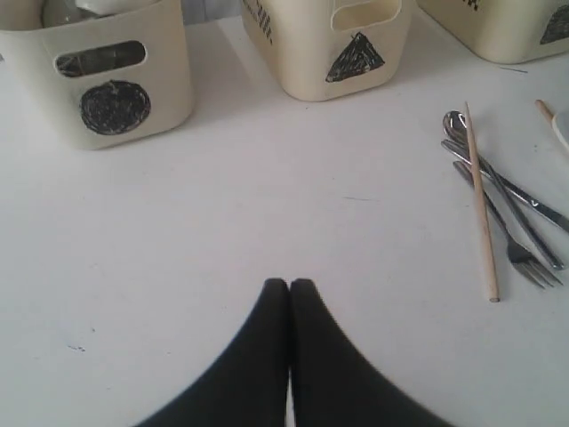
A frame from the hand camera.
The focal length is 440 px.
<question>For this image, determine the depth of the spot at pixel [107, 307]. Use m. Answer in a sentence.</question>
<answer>Relative to the camera, the spot at pixel [107, 307] sits at a depth of 0.353 m.</answer>
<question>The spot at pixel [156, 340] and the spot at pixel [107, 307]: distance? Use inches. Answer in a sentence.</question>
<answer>The spot at pixel [107, 307] lies at a distance from the spot at pixel [156, 340] of about 2.1 in.</answer>
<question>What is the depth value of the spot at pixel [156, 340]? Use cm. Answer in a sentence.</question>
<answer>The z-distance from the camera to the spot at pixel [156, 340] is 33.4 cm.</answer>
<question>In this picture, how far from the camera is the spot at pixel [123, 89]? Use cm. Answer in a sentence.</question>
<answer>In camera coordinates, the spot at pixel [123, 89] has a depth of 42.4 cm.</answer>
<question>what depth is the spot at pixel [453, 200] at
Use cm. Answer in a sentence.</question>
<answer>The spot at pixel [453, 200] lies at roughly 42.5 cm from the camera.</answer>
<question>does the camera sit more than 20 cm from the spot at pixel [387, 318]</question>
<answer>yes</answer>
